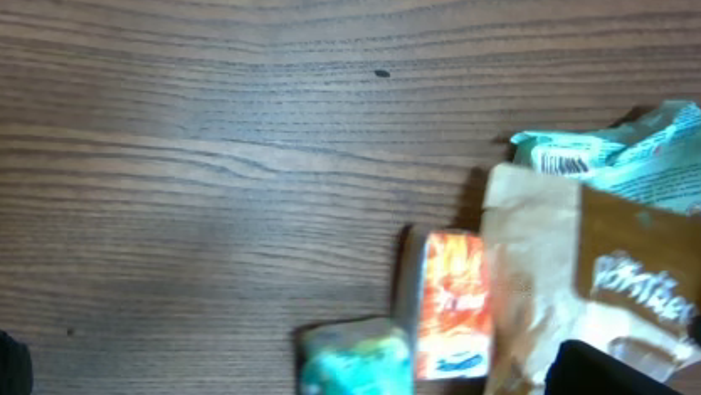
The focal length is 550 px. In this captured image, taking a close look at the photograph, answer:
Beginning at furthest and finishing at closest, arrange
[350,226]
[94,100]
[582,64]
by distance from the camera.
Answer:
[582,64] → [350,226] → [94,100]

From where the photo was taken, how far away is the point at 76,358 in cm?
24.9

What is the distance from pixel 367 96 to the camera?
29.3cm

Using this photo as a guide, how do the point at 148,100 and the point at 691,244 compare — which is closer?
the point at 148,100

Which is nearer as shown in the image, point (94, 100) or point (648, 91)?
point (94, 100)

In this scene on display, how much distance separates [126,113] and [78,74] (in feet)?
0.094

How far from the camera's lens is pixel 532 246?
0.959ft

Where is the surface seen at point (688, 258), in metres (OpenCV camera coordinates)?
(0.167, 0.030, 0.295)

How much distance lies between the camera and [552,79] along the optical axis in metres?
0.332

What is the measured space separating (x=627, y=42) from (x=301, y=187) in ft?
0.733

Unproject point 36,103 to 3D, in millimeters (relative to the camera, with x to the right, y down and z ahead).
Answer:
(-146, -44, 236)

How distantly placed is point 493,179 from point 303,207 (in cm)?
10.4

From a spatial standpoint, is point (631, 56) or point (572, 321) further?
point (631, 56)

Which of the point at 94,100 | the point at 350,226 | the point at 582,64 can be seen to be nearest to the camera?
the point at 94,100

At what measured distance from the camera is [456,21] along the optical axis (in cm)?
30.8

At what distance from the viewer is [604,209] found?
29.6cm

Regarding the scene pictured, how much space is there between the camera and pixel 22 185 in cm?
23.6

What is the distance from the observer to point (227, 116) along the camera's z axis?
267mm

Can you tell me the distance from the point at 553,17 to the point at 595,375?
287mm

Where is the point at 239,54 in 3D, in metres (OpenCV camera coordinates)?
(-0.056, -0.072, 0.268)

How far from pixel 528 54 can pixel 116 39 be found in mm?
228

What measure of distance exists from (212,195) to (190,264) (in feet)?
0.117

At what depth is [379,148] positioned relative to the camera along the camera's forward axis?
0.973 ft
